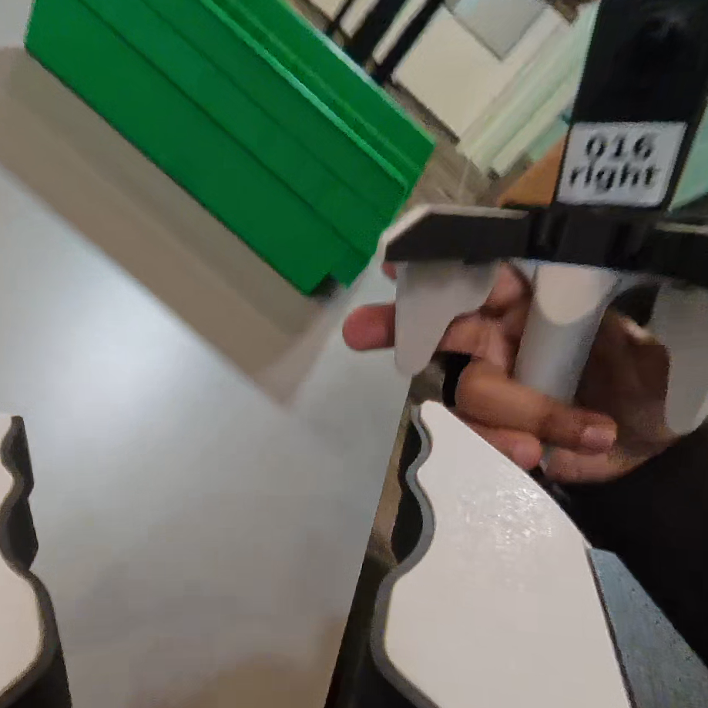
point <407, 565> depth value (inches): 3
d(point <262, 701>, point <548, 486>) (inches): 9
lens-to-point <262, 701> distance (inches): 8
